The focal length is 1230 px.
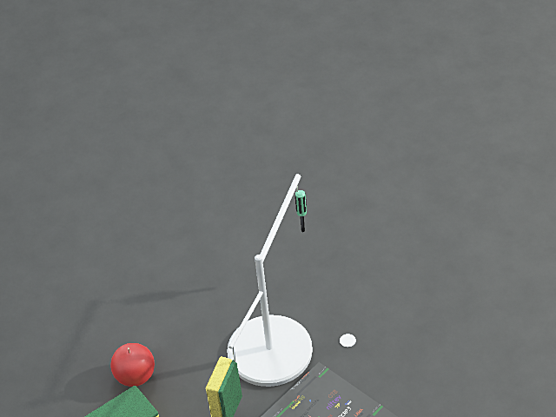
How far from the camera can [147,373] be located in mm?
1824

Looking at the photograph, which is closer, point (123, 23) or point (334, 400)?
point (334, 400)

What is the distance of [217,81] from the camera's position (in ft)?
7.63

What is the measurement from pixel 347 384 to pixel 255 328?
174 mm

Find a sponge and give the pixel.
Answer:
(224, 388)

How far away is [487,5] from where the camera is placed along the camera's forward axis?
7.963 feet

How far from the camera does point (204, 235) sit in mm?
2055

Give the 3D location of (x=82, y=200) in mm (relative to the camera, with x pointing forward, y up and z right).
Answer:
(2132, 14, -338)

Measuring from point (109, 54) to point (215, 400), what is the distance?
936 mm

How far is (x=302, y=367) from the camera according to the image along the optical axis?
6.037 ft

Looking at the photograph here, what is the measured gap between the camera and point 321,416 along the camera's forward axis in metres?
1.78

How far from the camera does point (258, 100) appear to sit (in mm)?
2280

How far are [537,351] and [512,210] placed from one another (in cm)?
29.1

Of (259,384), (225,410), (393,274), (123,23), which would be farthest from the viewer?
(123,23)

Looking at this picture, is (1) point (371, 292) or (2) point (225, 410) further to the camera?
(1) point (371, 292)

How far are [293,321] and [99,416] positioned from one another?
1.084 feet

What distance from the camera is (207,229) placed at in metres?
2.06

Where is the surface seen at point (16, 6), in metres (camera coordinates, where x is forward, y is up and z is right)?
(2.533, 0.415, -0.539)
